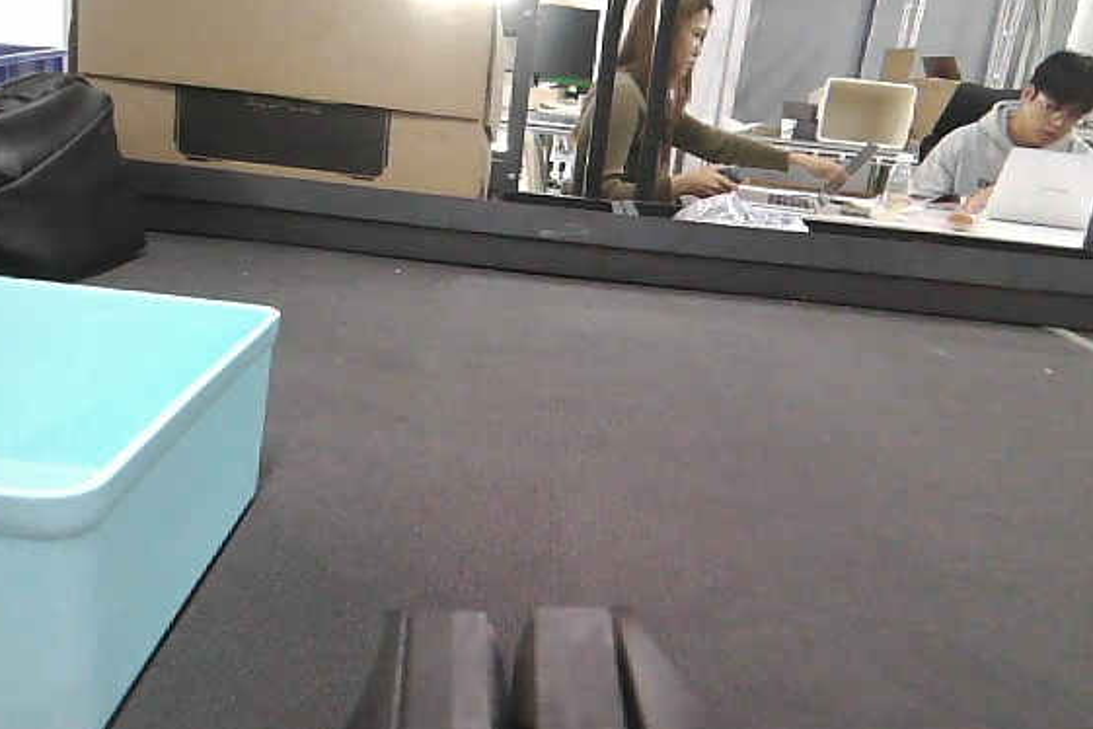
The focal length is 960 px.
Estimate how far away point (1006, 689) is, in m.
0.434
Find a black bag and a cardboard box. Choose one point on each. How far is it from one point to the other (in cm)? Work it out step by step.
Black bag: at (6, 182), depth: about 82.4 cm
Cardboard box: at (301, 38), depth: about 109.2 cm
Offset across the image: about 29.7 cm
Depth offset = 109.2 - 82.4 = 26.8 cm
Distance = sqrt(offset across the image^2 + depth offset^2) = sqrt(29.7^2 + 26.8^2) = 40.0 cm
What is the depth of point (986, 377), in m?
0.905
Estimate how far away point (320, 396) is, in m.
0.676
